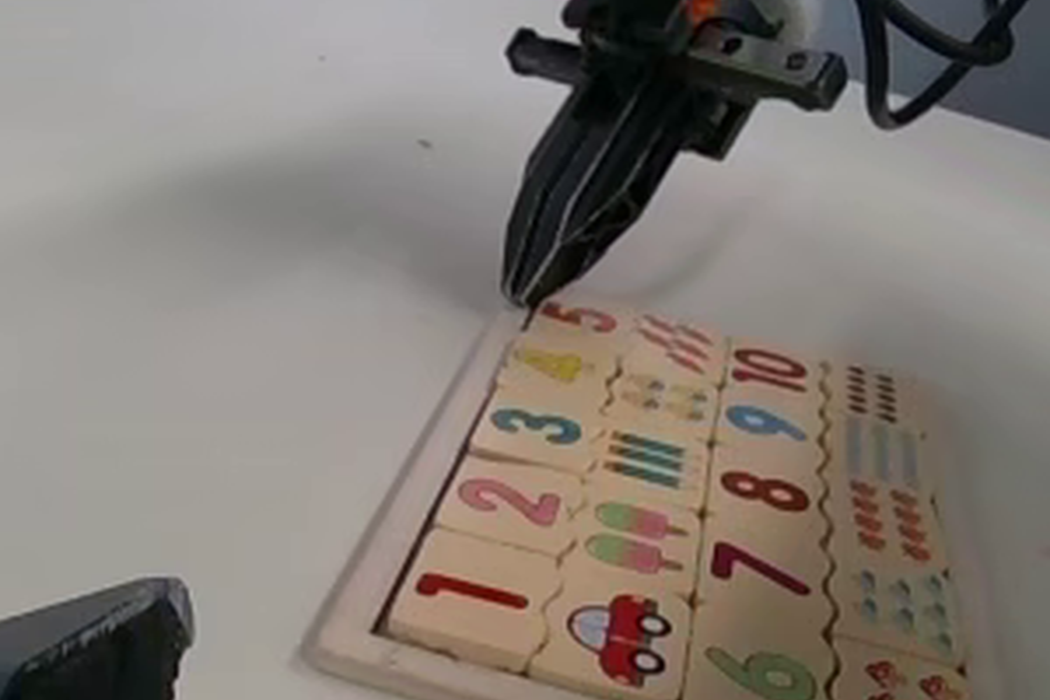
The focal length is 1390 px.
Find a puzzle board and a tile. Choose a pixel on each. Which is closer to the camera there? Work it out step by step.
Puzzle board: pixel (670, 544), depth ≈ 29.3 cm
Tile: pixel (474, 596), depth ≈ 25.7 cm
Comparison: 25.7 < 29.3
Closer: tile
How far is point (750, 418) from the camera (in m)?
0.359
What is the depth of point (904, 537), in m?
0.320
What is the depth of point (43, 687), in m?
0.073
